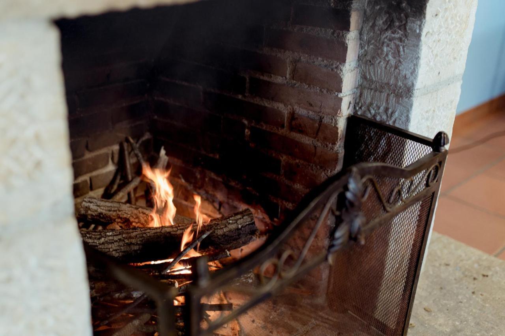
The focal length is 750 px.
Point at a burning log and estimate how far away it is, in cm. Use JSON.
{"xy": [170, 237], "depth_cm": 145.8}
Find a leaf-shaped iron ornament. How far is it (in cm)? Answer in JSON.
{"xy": [350, 214], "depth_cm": 116.5}
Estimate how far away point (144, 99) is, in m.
1.78
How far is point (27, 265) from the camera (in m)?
0.97
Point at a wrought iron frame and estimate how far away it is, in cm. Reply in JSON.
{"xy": [273, 253], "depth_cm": 108.8}
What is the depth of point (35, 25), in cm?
92.0
